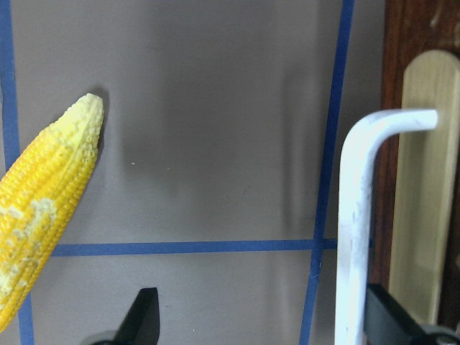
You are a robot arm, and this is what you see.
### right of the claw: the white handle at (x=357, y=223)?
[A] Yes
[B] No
[A] Yes

